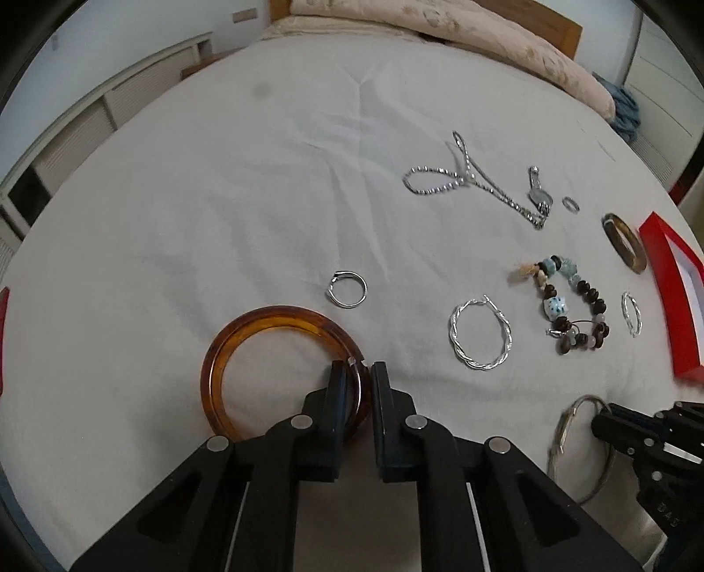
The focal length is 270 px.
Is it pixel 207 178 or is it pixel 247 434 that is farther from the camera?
pixel 207 178

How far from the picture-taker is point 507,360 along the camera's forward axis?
0.372 feet

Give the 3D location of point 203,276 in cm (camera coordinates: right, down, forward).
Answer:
(-8.2, -1.2, 12.8)

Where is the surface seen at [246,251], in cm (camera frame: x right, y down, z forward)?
(-6.0, -2.5, 13.6)

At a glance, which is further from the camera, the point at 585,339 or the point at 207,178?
the point at 207,178

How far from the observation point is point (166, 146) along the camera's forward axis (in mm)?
209

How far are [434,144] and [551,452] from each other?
9.35 inches

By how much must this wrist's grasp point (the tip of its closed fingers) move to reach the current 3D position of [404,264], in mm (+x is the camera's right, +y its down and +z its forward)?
(24, -52, 6)

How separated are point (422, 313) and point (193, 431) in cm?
11.7

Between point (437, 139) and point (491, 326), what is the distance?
17.9 cm

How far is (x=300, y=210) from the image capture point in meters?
0.152

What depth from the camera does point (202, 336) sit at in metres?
0.113

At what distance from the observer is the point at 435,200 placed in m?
0.162

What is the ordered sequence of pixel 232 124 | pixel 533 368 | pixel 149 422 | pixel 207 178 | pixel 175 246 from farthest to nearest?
1. pixel 232 124
2. pixel 207 178
3. pixel 175 246
4. pixel 533 368
5. pixel 149 422

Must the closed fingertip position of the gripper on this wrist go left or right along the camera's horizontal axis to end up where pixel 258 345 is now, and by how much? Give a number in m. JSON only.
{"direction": "left", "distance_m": 0.043}

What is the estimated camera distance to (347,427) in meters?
0.096

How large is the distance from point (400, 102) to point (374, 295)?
0.852 feet

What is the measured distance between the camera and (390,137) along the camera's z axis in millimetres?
201

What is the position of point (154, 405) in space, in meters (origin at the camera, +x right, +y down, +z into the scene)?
(-0.096, 0.050, 0.094)

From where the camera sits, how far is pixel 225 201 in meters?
0.156

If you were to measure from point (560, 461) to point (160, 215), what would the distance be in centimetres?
28.9

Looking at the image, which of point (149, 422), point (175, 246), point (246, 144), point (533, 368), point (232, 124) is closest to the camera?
point (149, 422)

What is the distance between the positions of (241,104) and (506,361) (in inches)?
14.70

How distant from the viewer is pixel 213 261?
0.436ft

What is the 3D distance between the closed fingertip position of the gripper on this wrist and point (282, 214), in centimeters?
9.7

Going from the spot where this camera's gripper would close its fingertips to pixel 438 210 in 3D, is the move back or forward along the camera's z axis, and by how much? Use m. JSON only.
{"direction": "forward", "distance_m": 0.027}

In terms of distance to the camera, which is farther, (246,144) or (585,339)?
(246,144)
